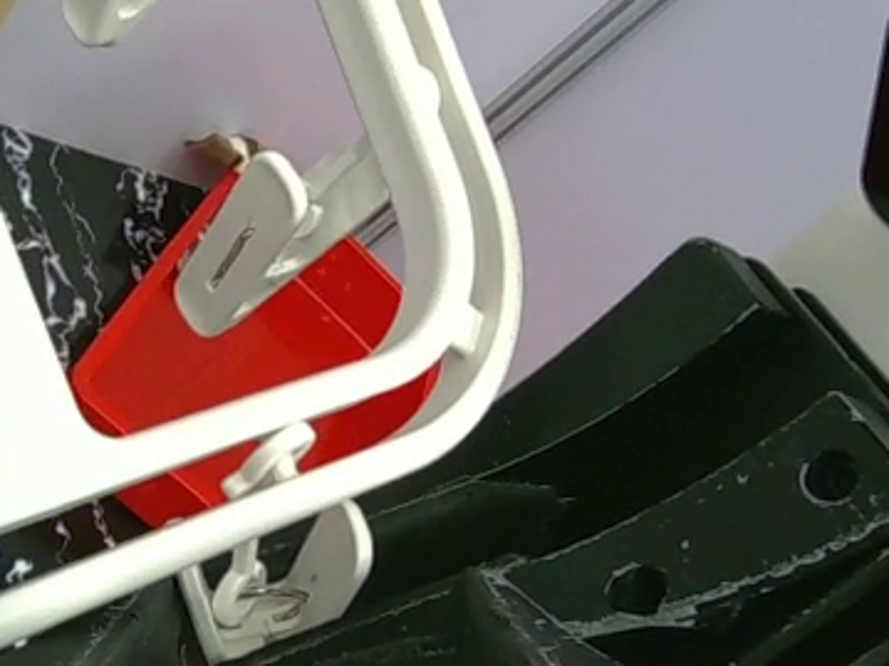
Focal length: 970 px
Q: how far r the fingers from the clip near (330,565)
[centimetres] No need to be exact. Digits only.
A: 2
